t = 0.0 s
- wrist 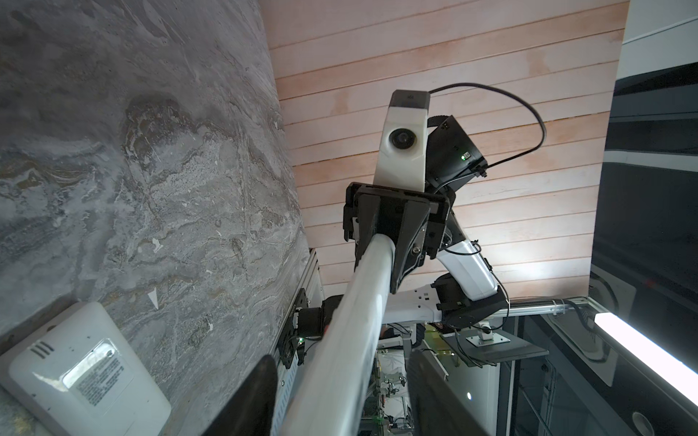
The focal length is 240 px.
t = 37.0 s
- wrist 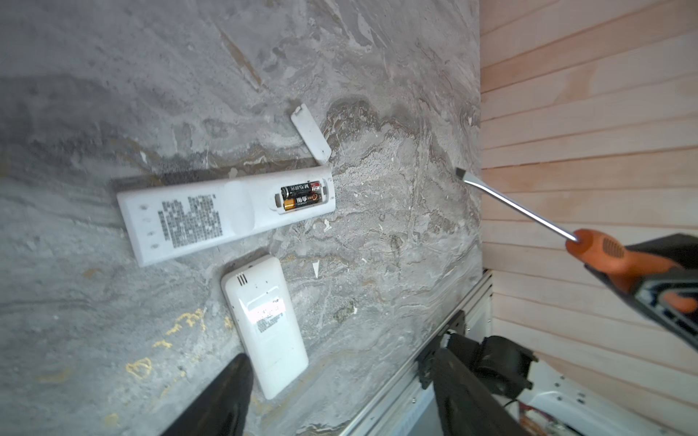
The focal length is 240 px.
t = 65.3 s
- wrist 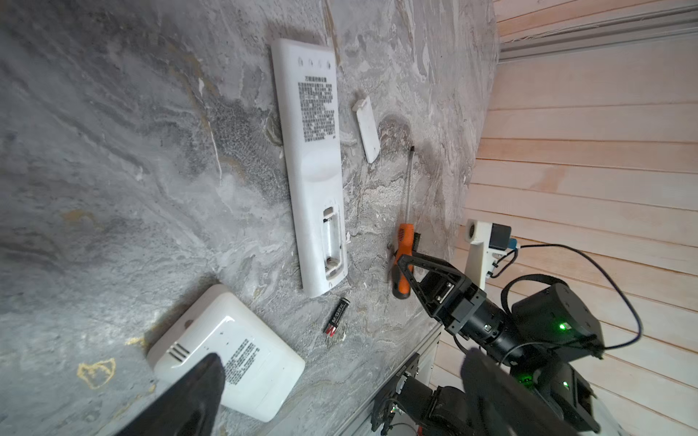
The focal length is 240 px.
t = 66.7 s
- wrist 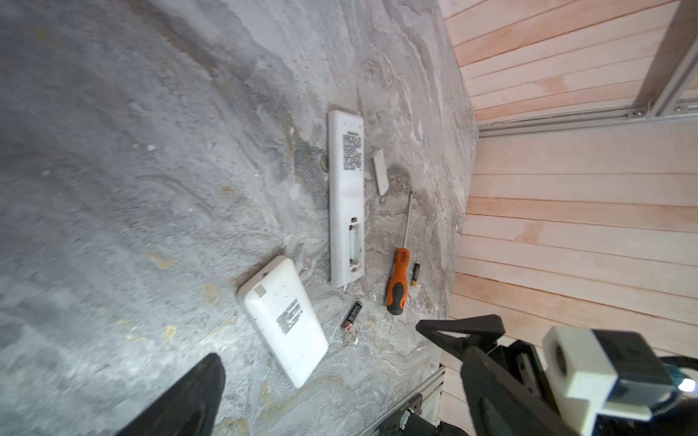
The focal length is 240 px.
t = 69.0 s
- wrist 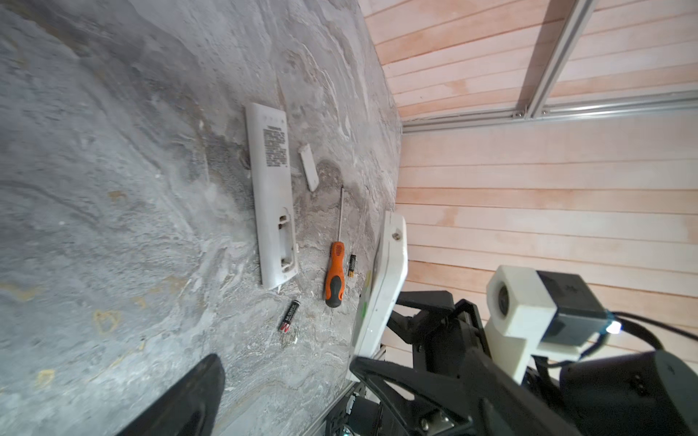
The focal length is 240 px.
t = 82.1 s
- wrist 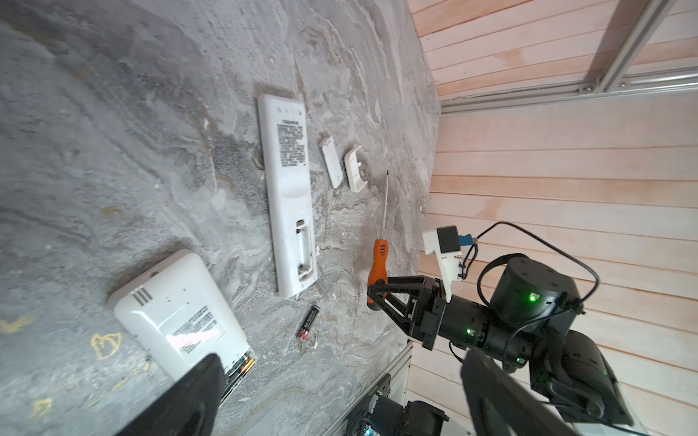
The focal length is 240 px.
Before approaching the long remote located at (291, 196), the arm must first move 45 mm left and 5 mm up.
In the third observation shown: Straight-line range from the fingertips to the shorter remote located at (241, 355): 105 mm.
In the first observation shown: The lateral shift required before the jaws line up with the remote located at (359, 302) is 9 mm right.
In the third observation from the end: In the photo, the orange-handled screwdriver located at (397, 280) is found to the right of the gripper.
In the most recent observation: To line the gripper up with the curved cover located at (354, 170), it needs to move 24 mm right.
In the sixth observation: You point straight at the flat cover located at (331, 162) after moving 8 mm left and 17 mm up.
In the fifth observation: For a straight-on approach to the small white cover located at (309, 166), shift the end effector 40 mm left and 4 mm up.
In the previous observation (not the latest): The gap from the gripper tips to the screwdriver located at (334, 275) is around 313 mm.
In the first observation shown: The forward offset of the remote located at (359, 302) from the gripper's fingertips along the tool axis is 23 mm.
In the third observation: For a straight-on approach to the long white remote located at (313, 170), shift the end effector 18 mm left and 40 mm up.
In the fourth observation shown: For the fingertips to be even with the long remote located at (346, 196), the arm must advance 192 mm.
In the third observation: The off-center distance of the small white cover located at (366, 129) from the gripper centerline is 27 mm right.
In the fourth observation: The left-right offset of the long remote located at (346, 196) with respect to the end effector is 8 mm right.
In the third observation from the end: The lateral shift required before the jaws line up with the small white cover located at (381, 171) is 60 mm right.
